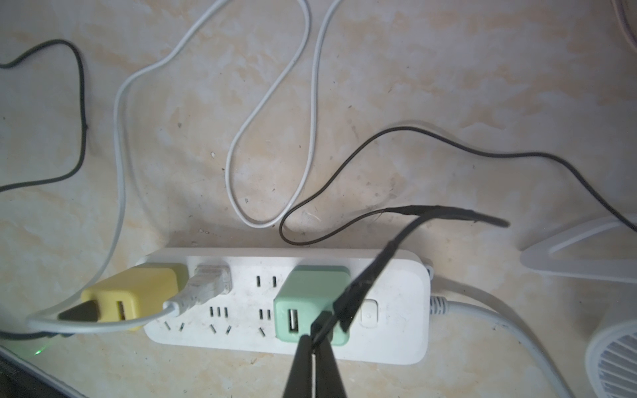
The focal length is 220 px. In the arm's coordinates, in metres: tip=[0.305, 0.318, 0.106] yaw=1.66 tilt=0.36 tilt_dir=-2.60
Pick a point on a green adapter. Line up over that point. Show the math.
Green adapter: pixel (315, 285)
Spot straight below the gripper: (323, 302)
Offset right in the image ≈ -0.007 m
Offset up in the image ≈ 0.002 m
Image right, in the arm's axes = (cos(yaw), sin(yaw)) = (cos(1.66), sin(1.66)) = (-0.089, 0.996)
Image up, in the arm's axes = (-sin(yaw), cos(yaw)) = (-0.996, -0.089)
Move = offset right × image right + offset up × image up = -0.007 × (-0.089, 0.996) + 0.002 × (-0.996, -0.089) = (-0.001, -0.007) m
Target = tip + move = (0.305, 0.318) + (-0.001, -0.007) = (0.304, 0.311) m
Length of the move = √((-0.001)² + (-0.007)²) = 0.007 m
Already lined up (within 0.02 m)? 0.007 < 0.02, so yes
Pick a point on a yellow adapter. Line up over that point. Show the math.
Yellow adapter: pixel (131, 295)
Spot straight below the gripper: (323, 302)
Offset right in the image ≈ -0.114 m
Offset up in the image ≈ -0.005 m, ignoring height (the point only appears above the landing spot because of the viewpoint)
Image right, in the arm's axes = (cos(yaw), sin(yaw)) = (cos(1.66), sin(1.66)) = (-0.089, 0.996)
Image up, in the arm's axes = (-sin(yaw), cos(yaw)) = (-0.996, -0.089)
Move = offset right × image right + offset up × image up = -0.114 × (-0.089, 0.996) + (-0.005) × (-0.996, -0.089) = (0.015, -0.113) m
Target = tip + move = (0.305, 0.318) + (0.015, -0.113) = (0.320, 0.205) m
Length of the move = √(0.015² + (-0.113)²) = 0.114 m
Already lined up (within 0.02 m)? 0.114 ≥ 0.02, so no
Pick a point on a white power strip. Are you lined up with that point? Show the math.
White power strip: pixel (233, 322)
Spot straight below the gripper: (323, 302)
Offset right in the image ≈ -0.075 m
Offset up in the image ≈ -0.045 m
Image right, in the arm's axes = (cos(yaw), sin(yaw)) = (cos(1.66), sin(1.66)) = (-0.089, 0.996)
Image up, in the arm's axes = (-sin(yaw), cos(yaw)) = (-0.996, -0.089)
Move = offset right × image right + offset up × image up = -0.075 × (-0.089, 0.996) + (-0.045) × (-0.996, -0.089) = (0.051, -0.071) m
Target = tip + move = (0.305, 0.318) + (0.051, -0.071) = (0.356, 0.247) m
Length of the move = √(0.051² + (-0.071)²) = 0.087 m
Lined up (within 0.02 m)? 0.087 ≥ 0.02, so no
